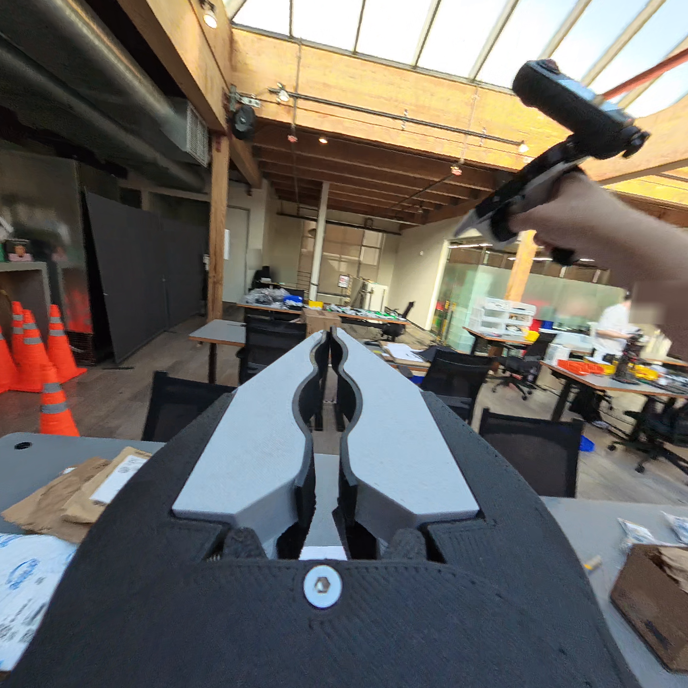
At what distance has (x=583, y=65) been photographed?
470.4 centimetres

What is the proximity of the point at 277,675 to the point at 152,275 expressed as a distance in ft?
17.219

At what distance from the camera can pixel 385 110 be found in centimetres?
466.5

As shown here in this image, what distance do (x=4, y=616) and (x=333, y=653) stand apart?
29.39 inches

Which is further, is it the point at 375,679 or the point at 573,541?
the point at 573,541

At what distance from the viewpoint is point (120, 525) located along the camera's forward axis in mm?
59

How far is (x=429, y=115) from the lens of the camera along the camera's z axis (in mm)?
4758

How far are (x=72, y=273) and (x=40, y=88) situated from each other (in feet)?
5.430

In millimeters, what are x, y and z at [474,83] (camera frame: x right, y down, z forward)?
(1815, -3644, 4876)

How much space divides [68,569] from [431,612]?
0.200 feet

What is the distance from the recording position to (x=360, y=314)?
4.656 meters

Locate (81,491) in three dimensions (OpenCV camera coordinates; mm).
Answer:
(-554, 314, 645)

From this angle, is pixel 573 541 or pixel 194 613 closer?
pixel 194 613

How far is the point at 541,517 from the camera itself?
63mm

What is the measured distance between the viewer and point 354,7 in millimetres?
4116

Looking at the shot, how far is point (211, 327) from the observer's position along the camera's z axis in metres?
2.905

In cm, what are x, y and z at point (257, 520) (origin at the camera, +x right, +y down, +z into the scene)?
(-1.8, 3.6, 6.4)

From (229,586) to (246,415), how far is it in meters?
0.044

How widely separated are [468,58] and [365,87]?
4.830 feet

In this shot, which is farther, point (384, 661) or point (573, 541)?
point (573, 541)

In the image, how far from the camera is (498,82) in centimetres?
495.4
